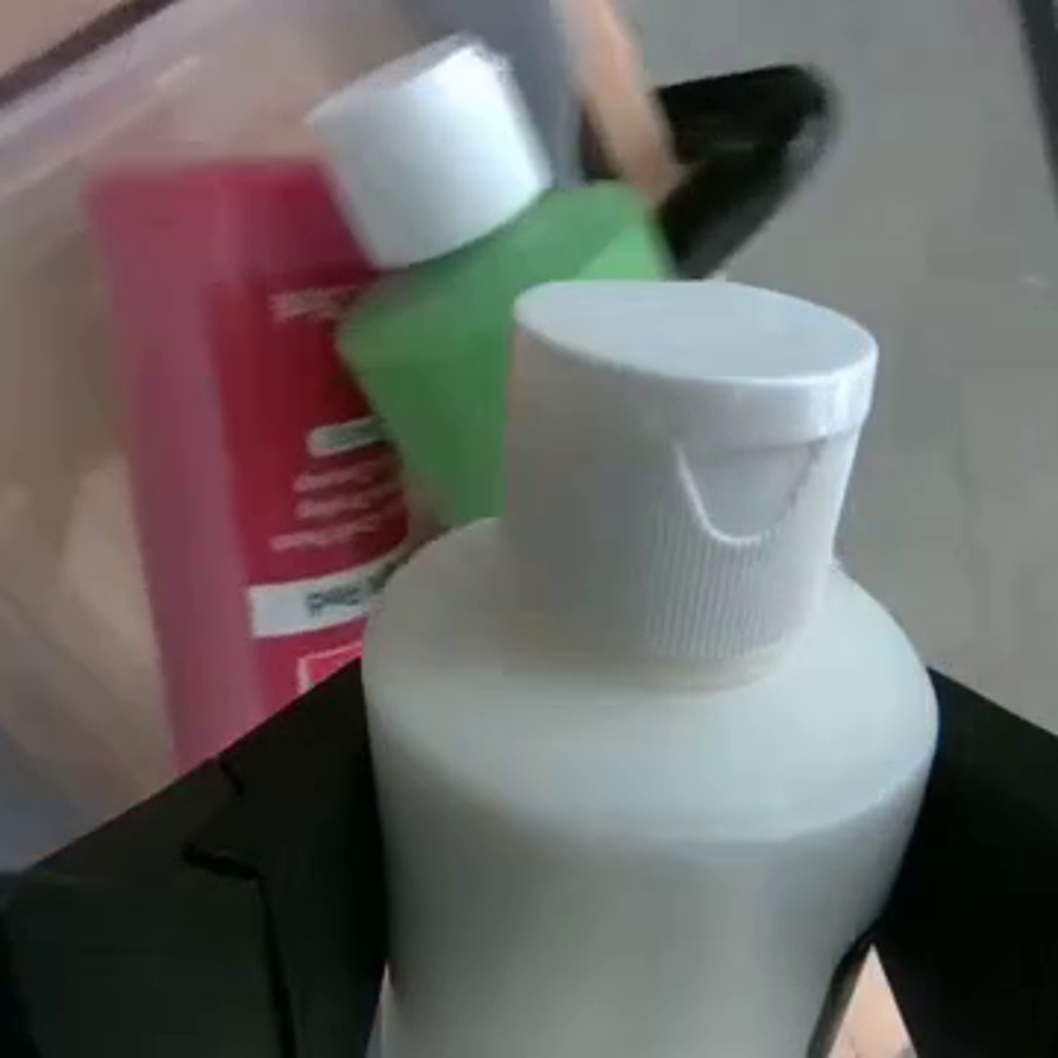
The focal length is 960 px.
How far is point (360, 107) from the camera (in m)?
0.122
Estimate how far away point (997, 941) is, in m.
0.070
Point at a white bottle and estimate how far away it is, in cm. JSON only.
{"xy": [645, 733], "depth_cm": 7.0}
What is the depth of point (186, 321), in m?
0.145
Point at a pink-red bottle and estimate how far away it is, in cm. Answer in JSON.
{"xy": [245, 442], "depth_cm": 15.0}
